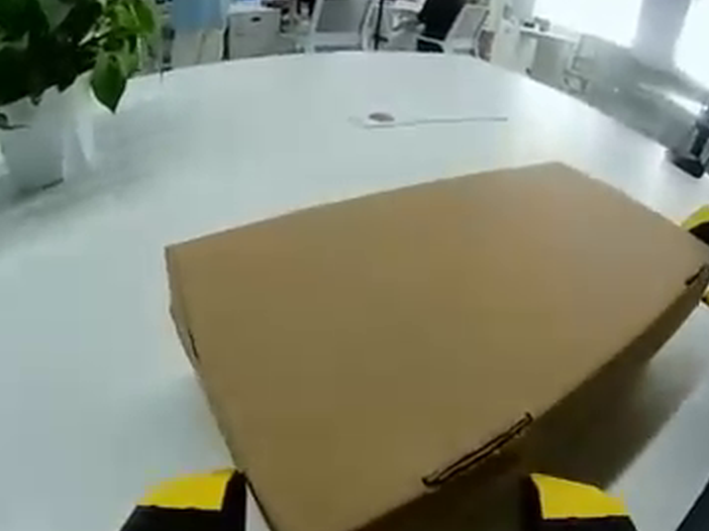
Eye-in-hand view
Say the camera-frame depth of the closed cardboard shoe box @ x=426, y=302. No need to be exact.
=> about 14 cm
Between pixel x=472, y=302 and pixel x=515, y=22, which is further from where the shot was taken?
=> pixel x=515, y=22
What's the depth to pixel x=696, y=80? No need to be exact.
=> about 274 cm
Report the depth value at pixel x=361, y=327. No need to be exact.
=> about 14 cm
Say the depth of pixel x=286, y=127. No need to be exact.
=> about 56 cm
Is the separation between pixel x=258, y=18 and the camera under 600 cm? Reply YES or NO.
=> YES
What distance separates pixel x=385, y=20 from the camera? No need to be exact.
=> about 329 cm
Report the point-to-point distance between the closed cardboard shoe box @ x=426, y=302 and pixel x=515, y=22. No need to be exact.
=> about 448 cm
